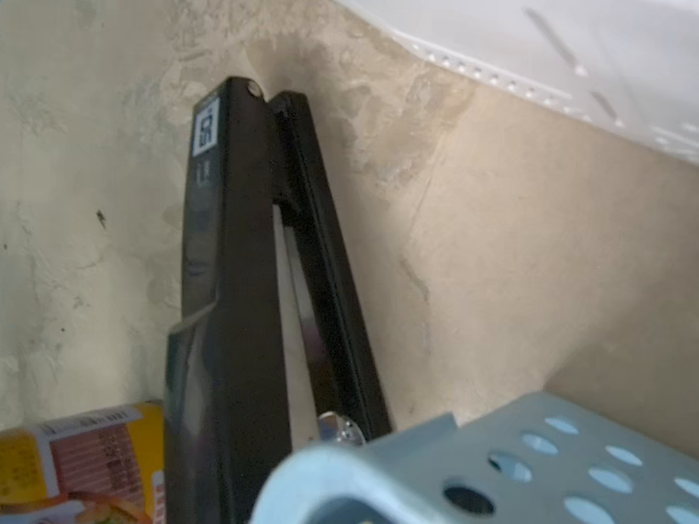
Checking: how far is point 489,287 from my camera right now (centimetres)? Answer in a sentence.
That's 14.7 cm.
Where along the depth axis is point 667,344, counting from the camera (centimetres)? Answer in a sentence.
I'd say 10.9 cm.
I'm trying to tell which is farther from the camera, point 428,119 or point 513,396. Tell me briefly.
Farther: point 428,119
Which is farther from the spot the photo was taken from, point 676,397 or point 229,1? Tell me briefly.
Farther: point 229,1
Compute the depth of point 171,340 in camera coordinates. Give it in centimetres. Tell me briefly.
Close to 15.7 cm.
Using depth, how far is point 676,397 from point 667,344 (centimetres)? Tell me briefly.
1.2 cm
